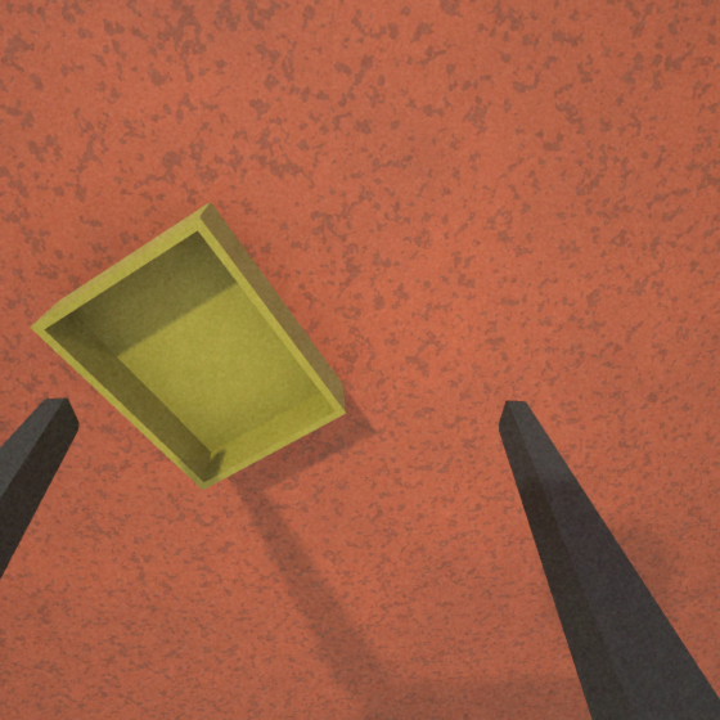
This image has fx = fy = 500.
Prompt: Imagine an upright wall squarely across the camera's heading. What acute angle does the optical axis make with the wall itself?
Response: 30°

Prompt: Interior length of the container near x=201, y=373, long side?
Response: 2.7 inches

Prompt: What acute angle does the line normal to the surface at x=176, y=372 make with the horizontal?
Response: 90°

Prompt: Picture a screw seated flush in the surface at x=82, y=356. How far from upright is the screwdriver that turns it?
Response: 89°

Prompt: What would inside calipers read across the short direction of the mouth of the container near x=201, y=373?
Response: 2.1 inches

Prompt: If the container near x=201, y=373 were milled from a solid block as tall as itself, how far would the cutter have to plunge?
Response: 0.6 inches

